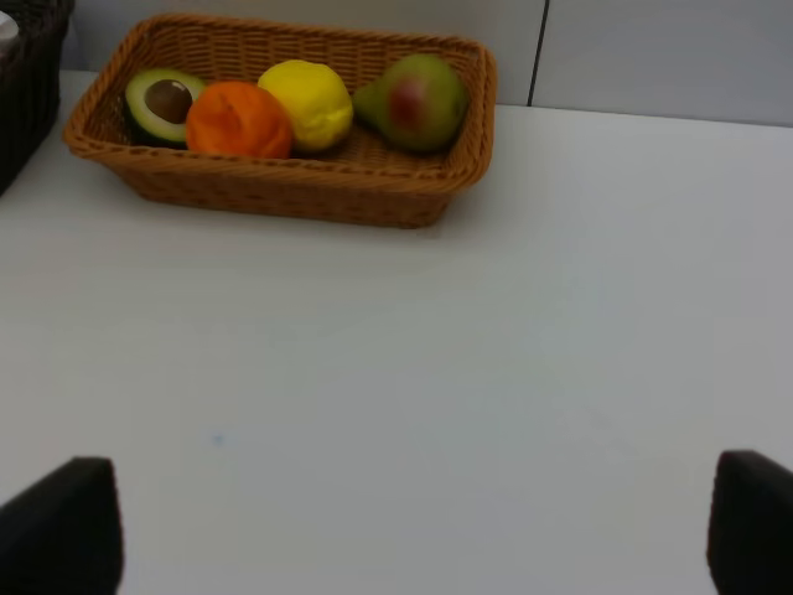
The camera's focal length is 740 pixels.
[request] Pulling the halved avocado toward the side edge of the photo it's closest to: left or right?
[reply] left
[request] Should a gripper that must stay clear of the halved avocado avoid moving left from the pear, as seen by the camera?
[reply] yes
